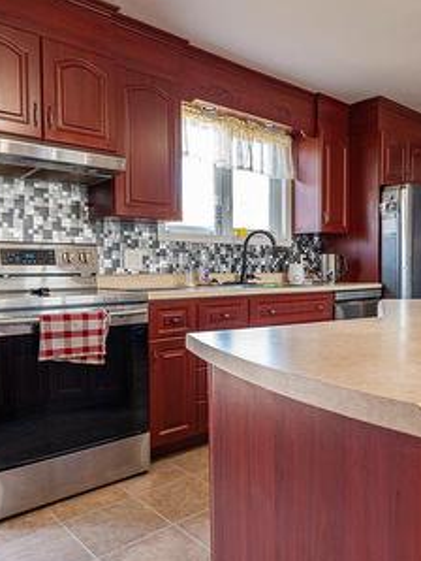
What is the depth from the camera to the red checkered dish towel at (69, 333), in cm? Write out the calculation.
Opposite edges: (39, 336), (107, 336)
Actual size across the view ≈ 29.3 cm
Apparent size = 107 − 39 = 68 px
Focal length ≈ 490 px
Depth = focal length × actual size / apparent size = 490 × 29.3 / 68 = 211.1 cm
